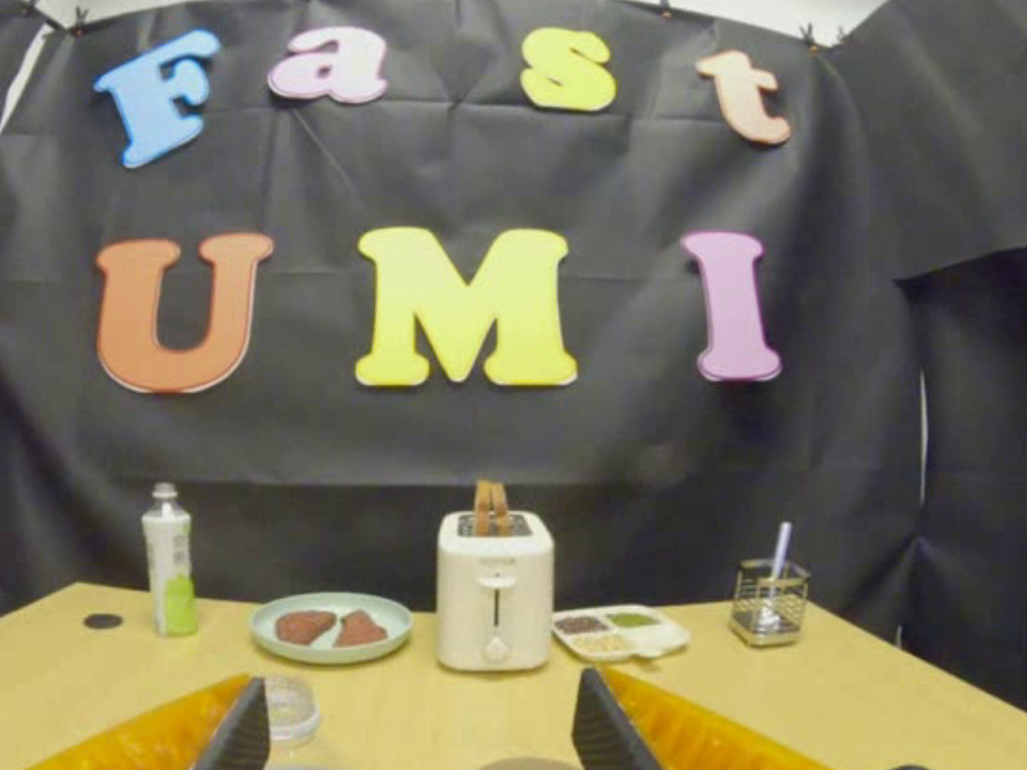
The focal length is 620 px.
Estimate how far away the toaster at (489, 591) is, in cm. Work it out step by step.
True size ≈ 11.8 cm
Opposite edges: (437, 591), (551, 591)
Size in the image = 551 - 437 = 114 px
Depth = focal length · true size / size in the image = 620 · 11.8 / 114 = 64.2 cm
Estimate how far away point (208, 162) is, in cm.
94.8
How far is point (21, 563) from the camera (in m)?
0.860
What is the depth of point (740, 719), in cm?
44.6
